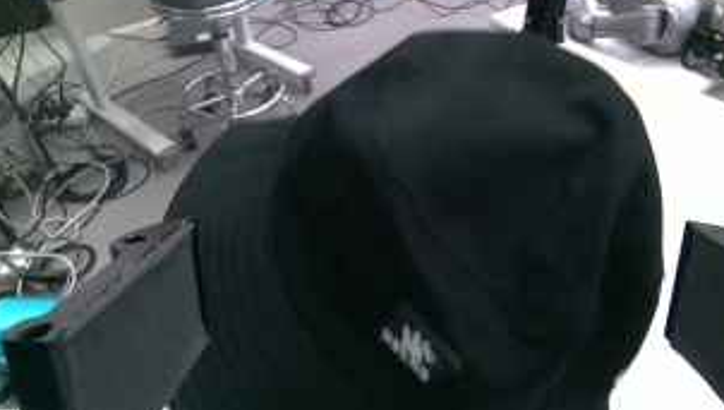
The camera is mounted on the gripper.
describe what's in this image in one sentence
A black bucket hat fills the view between two dark gripper fingers, with a white surface on the right and a stool and tangled cables on the grey floor behind.
How far are the black bucket hat at 413,288 and point 51,236 from each other? I need it in centimeters.
148.2 cm
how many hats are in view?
Just one
How far is the black bucket hat at 413,288 from where the picture was taken? I need it in centimeters.
18.7 cm
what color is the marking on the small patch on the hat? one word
White
What's the depth to point 564,61? I need it in centimeters.
21.1 cm
